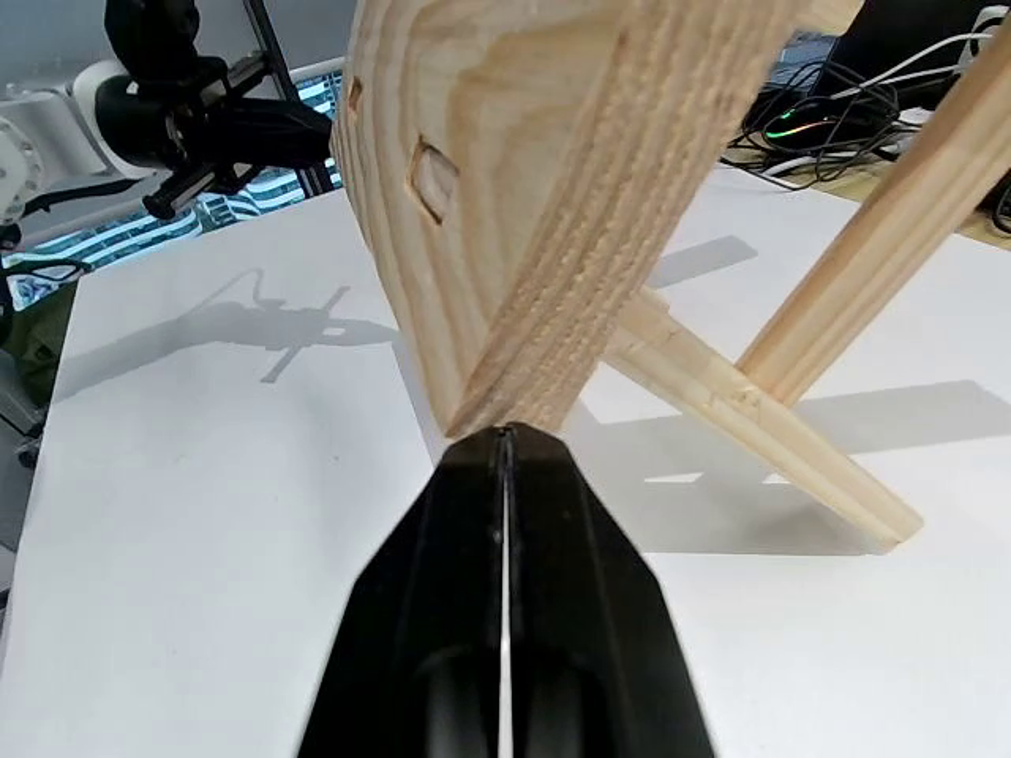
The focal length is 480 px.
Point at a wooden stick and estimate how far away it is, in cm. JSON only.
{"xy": [959, 157], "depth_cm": 13.6}
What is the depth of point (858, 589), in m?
0.216
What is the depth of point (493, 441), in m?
0.094
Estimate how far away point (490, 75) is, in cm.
9.5
